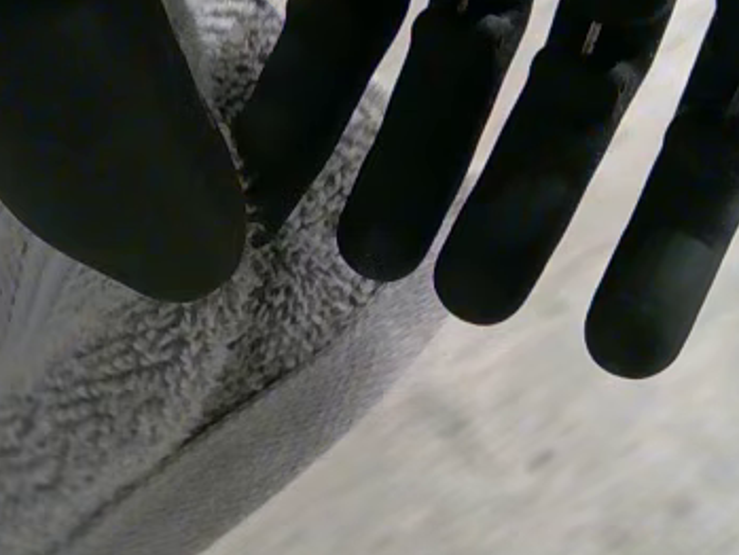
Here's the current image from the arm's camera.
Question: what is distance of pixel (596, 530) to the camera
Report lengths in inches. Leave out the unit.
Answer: 20.9

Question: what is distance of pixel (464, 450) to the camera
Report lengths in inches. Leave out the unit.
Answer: 20.7

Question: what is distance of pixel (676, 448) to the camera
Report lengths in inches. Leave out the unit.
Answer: 22.0

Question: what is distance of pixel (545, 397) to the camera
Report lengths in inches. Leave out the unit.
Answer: 21.6

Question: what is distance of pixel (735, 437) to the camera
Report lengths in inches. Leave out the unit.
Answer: 22.5

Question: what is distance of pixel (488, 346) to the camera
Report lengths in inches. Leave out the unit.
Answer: 21.7

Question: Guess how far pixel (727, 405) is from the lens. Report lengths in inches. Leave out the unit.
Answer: 22.7

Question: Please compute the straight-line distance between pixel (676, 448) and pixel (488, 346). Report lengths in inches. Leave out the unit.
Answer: 5.9

